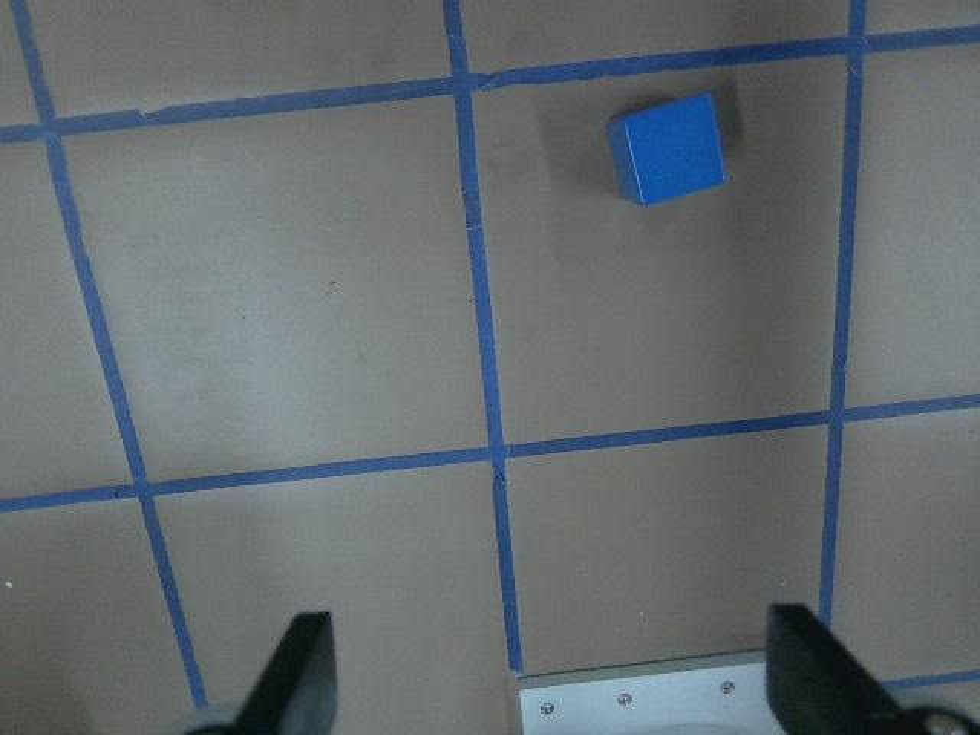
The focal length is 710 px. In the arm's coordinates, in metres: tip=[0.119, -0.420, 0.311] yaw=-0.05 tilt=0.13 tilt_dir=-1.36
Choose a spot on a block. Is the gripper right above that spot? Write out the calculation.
Block: at (665, 144)
Where the gripper would land: (494, 342)
Gap right in the image ≈ 0.094 m
Gap up in the image ≈ 0.119 m
Image right, in the arm's axes = (cos(yaw), sin(yaw)) = (cos(-0.05), sin(-0.05)) = (0.999, -0.050)
Image up, in the arm's axes = (-sin(yaw), cos(yaw)) = (0.050, 0.999)
Move = gap right × image right + gap up × image up = 0.094 × (0.999, -0.050) + 0.119 × (0.050, 0.999) = (0.100, 0.114) m
New position = tip + move = (0.119, -0.420) + (0.100, 0.114) = (0.219, -0.306) m
Distance to move = √(0.100² + 0.114²) = 0.152 m
Lined up (within 0.02 m)? 0.152 ≥ 0.02, so no
